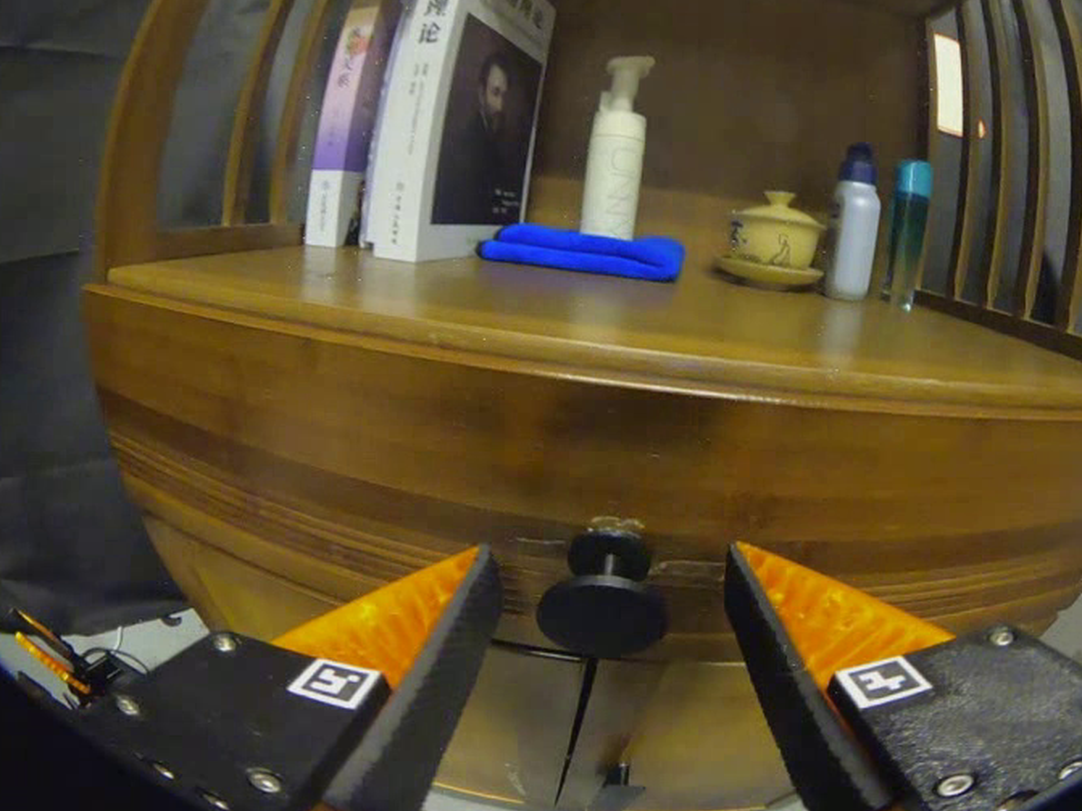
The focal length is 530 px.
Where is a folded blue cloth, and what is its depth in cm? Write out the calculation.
Position in the image: (582, 250)
Edges: (486, 240), (682, 262)
Size in pixels = sqrt((682 - 486)^2 + (262 - 240)^2) = 197 px
Physical size ≈ 13.7 cm
Distance = focal length * physical size / size in pixels = 530 * 13.7 / 197 = 36.9 cm
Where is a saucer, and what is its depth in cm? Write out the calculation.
Position in the image: (773, 276)
Edges: (718, 266), (816, 281)
Size in pixels = sqrt((816 - 718)^2 + (281 - 266)^2) = 99 px
Physical size ≈ 7.6 cm
Distance = focal length * physical size / size in pixels = 530 * 7.6 / 99 = 40.7 cm
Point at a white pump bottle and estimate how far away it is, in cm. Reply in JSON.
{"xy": [616, 152], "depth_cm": 38.6}
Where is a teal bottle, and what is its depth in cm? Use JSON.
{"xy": [910, 228], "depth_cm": 38.7}
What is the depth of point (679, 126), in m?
0.47
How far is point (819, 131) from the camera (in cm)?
46.4
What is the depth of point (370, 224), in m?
0.31
